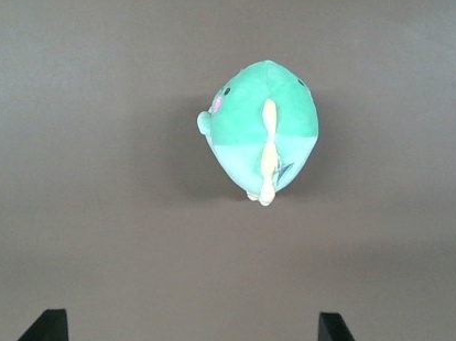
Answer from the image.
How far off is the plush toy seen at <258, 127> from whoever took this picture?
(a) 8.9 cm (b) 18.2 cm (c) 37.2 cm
(c)
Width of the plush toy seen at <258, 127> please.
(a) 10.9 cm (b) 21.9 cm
(a)
